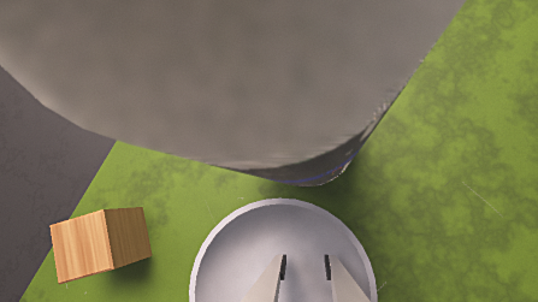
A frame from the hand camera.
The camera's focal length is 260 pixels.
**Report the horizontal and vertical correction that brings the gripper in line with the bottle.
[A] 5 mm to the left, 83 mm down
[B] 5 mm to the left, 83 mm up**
[B]

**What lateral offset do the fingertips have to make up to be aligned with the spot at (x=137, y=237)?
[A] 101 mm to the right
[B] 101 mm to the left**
[B]

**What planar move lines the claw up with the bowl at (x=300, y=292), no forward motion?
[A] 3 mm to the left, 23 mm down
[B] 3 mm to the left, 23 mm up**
[A]

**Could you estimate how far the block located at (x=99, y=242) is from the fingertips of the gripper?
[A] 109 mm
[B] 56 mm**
[A]

